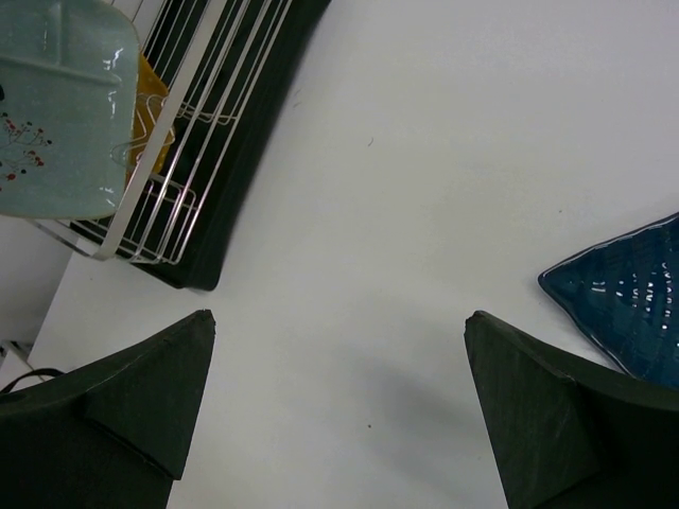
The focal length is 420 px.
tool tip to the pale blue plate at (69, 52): 43 centimeters
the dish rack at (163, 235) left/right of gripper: left
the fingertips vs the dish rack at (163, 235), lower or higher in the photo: lower
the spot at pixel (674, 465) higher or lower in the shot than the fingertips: lower
